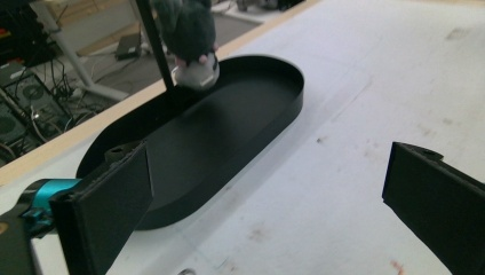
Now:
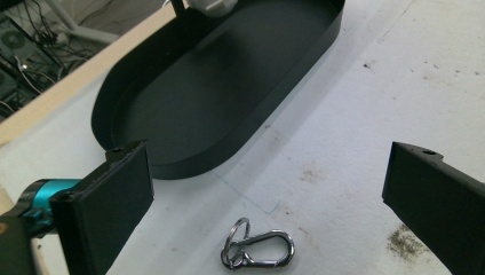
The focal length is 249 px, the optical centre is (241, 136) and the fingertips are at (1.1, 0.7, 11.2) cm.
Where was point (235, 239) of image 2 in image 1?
out of view
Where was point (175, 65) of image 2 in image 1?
[161, 129]
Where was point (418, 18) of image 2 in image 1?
[365, 105]
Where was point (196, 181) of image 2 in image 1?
[157, 234]
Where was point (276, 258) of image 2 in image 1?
out of view
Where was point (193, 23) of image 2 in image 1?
[181, 96]
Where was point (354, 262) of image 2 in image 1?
out of view
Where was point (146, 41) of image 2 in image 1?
[138, 109]
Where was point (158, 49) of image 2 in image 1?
[147, 115]
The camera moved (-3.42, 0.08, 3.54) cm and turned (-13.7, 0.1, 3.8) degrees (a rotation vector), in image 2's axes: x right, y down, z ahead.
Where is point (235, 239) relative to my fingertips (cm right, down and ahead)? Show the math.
Match in image 1: out of view, so can't triangulate
Depth ≈ 17.1 cm
Right of the camera = (x - centre x) × depth / focal length = (235 - 241) × 17.1 / 249 = -0.4 cm
Down from the camera = (y - centre y) × depth / focal length = (239 - 136) × 17.1 / 249 = 7.1 cm
Offset = (right, down, depth) - fingertips = (-0.4, 7.1, 17.1) - (1.1, 0.7, 11.2) = (-1.5, 6.4, 5.9) cm
Is that point where the fingertips would close? no
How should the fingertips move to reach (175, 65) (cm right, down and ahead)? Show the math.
Match in image 1: (161, 129)
Lens distortion: small
With the camera's turn undone = (161, 129) rotated by (13.7, -0.1, -3.8) degrees = (155, 73)
Shift in x = 155 - 175 = -20 px
Pixels from centre = 155 - 241 = -86 px
Depth = (focal length × move right - pixels from centre × move ahead) / shift = (249 × (-3.42) - (-86) × 3.54) / (-20) = (-851.58 - (-304.44)) / (-20) = -547.14 / (-20) = 27.4 cm
Right of the camera = (x - centre x) × depth / focal length = (175 - 241) × 27.4 / 249 = -7.3 cm
Down from the camera = (y - centre y) × depth / focal length = (65 - 136) × 27.4 / 249 = -7.8 cm
Offset = (right, down, depth) - fingertips = (-7.3, -7.8, 27.4) - (1.1, 0.7, 11.2) = (-8.4, -8.5, 16.2) cm
Is that point where the fingertips would close? no
